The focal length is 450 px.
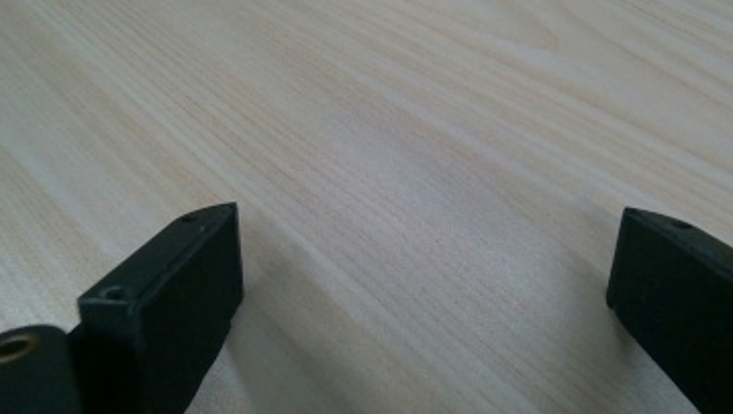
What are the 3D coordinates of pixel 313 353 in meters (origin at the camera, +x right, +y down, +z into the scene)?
(-0.012, 0.032, 0.099)

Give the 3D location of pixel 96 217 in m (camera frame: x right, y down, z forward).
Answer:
(-0.069, 0.003, 0.115)

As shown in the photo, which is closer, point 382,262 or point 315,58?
point 382,262

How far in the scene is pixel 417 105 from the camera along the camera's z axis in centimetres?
12.8

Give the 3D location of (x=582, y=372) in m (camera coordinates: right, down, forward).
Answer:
(0.047, 0.036, 0.096)

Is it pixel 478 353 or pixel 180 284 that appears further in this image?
pixel 478 353

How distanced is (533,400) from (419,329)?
1.10 inches

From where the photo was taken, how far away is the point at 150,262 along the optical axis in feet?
0.207

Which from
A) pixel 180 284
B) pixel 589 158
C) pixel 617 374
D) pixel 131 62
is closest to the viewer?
pixel 180 284

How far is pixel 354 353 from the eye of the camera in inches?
3.90

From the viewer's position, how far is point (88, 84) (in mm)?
135

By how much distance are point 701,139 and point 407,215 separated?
0.087 meters

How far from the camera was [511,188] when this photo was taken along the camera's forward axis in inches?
4.55

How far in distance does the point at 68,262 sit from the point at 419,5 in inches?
4.99

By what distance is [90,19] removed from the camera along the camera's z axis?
0.487ft

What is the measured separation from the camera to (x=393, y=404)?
0.310 ft

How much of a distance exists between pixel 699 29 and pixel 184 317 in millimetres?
171

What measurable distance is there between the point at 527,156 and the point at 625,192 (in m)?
0.027

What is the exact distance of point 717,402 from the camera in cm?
6.4

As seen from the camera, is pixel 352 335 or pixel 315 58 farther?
pixel 315 58

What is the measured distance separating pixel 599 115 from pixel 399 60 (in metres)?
0.061

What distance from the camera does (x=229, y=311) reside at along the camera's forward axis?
0.089m

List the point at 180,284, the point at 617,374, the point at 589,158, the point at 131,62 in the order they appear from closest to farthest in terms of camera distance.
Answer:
1. the point at 180,284
2. the point at 617,374
3. the point at 589,158
4. the point at 131,62
